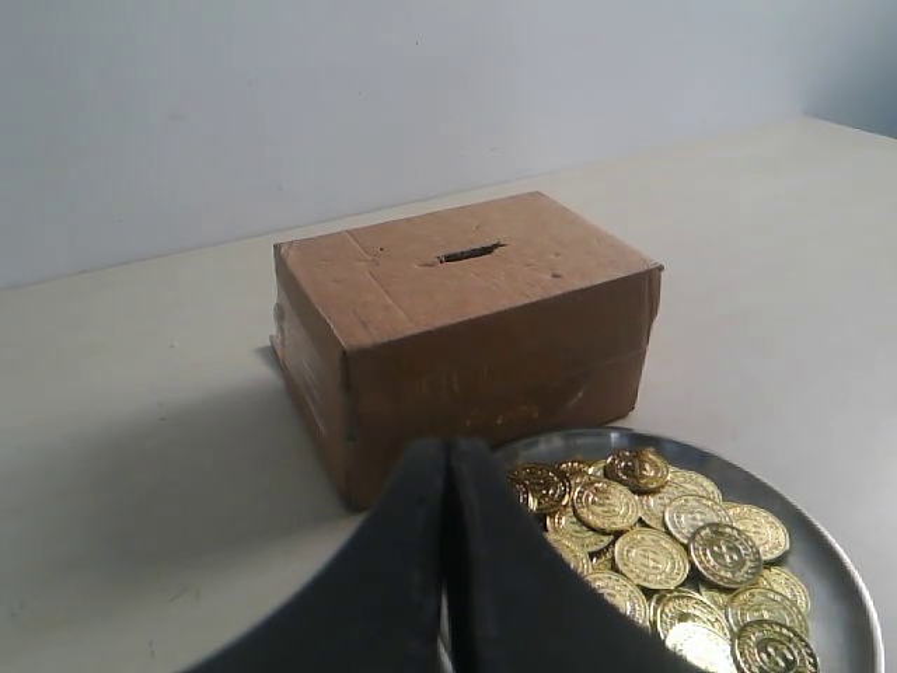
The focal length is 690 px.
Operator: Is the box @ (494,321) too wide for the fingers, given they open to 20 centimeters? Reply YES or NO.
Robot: NO
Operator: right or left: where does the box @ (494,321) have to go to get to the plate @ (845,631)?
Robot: right
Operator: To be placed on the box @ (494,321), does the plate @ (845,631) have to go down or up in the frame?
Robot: up
